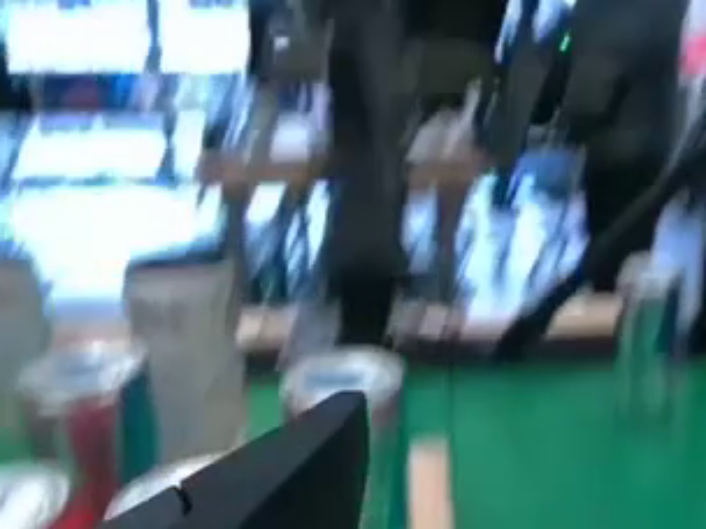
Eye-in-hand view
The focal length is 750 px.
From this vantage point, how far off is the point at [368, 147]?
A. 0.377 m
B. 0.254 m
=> A.
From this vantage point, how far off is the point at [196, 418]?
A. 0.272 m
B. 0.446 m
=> B.
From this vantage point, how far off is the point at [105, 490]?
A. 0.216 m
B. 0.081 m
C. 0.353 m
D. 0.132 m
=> C.
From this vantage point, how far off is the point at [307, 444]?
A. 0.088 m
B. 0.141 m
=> A.
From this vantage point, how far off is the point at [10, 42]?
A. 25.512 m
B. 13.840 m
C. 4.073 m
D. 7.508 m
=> C.
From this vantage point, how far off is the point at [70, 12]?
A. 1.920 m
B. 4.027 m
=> B.
